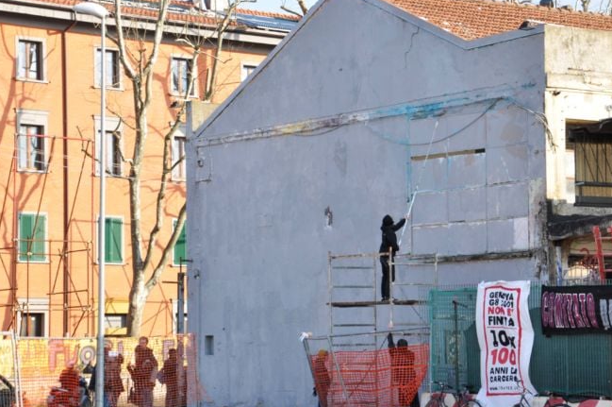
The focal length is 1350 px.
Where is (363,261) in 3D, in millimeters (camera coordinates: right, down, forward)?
(1284, 1284, 30112)

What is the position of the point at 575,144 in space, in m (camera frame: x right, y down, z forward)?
(5.37, -1.16, 26.82)

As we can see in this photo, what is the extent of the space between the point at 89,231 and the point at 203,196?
1694cm

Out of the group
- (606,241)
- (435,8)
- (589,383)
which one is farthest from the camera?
(435,8)

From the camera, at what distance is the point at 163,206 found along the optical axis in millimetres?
50999

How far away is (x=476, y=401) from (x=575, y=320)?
254 centimetres

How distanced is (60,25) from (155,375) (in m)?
24.8

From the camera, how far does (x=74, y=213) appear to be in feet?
165

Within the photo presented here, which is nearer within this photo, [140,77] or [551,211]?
[551,211]

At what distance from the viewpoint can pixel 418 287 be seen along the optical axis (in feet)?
92.8

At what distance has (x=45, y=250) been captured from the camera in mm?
49484

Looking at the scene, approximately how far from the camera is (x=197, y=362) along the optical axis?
33.6 m

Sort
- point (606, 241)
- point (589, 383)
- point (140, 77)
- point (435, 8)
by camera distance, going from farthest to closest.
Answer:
point (140, 77) → point (435, 8) → point (606, 241) → point (589, 383)

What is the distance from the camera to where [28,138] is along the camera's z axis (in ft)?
163

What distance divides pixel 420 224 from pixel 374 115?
2900 millimetres

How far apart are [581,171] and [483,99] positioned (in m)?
2.44

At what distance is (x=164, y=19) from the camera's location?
156 ft

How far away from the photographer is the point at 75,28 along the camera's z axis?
5084cm

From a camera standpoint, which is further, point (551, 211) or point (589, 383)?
point (551, 211)

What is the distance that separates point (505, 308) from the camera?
23.1m

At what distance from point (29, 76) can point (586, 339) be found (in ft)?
107

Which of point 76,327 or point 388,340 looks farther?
point 76,327

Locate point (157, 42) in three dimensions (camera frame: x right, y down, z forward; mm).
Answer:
(-4930, -5370, 45113)
